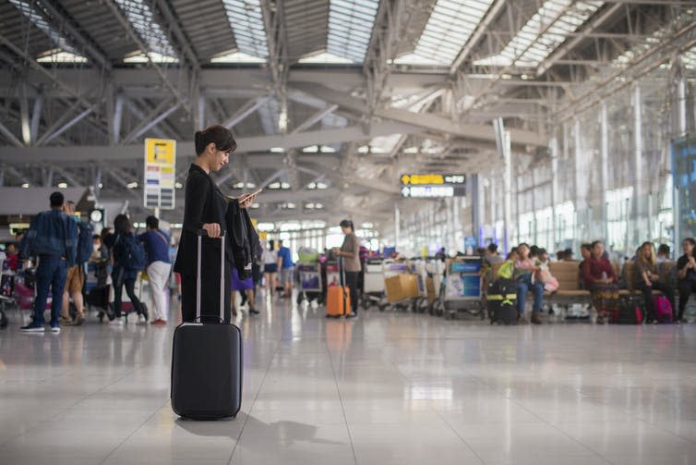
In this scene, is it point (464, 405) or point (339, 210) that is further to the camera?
point (339, 210)

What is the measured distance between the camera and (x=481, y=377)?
714 cm

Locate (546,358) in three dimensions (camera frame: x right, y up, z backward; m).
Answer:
(1.88, -1.19, -8.74)

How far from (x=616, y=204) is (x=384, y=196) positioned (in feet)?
135

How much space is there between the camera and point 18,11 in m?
20.8

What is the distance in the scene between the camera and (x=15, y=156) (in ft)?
87.0

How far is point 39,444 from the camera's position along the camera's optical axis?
4414 millimetres

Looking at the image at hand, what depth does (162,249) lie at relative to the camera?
13.8 meters

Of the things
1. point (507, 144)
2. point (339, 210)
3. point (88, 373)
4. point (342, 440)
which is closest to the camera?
point (342, 440)

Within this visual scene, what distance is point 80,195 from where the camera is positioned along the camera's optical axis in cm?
2256

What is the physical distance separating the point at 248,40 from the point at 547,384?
20283 mm

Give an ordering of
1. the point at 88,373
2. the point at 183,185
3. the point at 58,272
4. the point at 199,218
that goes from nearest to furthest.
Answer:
the point at 199,218
the point at 88,373
the point at 58,272
the point at 183,185

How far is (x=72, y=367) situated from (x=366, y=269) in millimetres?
13341

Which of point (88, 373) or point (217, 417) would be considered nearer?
point (217, 417)

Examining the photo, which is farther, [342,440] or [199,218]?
[199,218]

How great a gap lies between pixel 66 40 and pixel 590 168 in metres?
15.5

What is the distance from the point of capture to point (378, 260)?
21.2 m

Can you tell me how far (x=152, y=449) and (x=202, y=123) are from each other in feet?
80.1

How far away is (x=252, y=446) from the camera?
4.42 meters

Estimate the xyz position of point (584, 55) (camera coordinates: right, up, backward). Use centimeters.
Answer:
(728, 542, -2845)

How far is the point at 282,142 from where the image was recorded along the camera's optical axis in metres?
29.8

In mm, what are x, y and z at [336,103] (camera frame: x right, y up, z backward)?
(-362, 4057, -29062)

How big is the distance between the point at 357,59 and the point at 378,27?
206 inches
